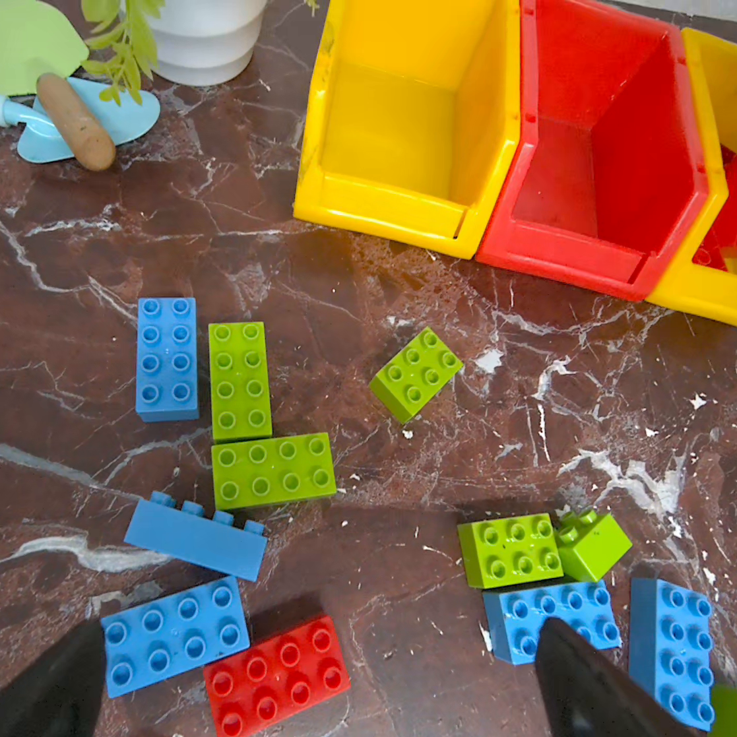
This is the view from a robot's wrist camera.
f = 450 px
The yellow container at (412, 122) doesn't move. Which way, right or left, does the blue lego at (672, 644) need to travel in the image to reach it? -> left
Horizontally, is the lime green lego at (425, 364) to the left or right of the gripper in the frame? -> right
So the gripper's too close to the yellow container at (412, 122) — which way should it move in the image, up or down? -> down
